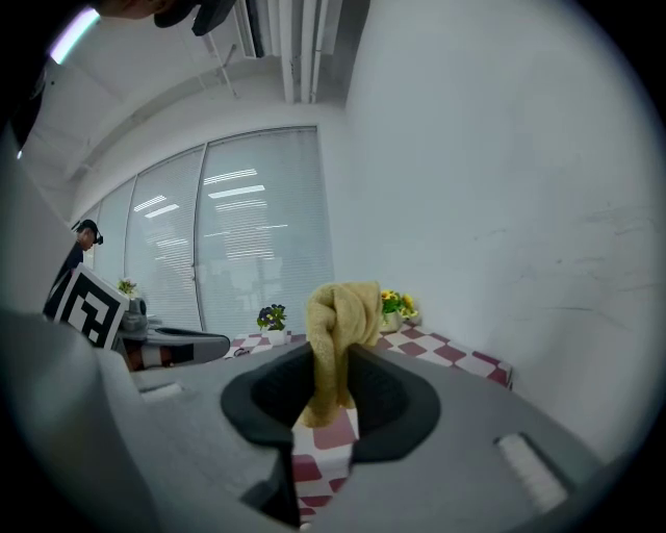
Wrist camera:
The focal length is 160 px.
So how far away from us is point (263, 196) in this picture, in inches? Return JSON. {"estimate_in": 43.2}
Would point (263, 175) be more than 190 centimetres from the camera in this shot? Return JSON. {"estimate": false}
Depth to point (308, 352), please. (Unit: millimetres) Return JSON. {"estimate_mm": 92}
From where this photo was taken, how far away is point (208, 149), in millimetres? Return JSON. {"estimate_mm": 1047}
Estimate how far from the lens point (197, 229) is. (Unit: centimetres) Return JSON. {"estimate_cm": 100.9}
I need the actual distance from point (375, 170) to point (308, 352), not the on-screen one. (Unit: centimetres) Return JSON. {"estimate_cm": 97.6}
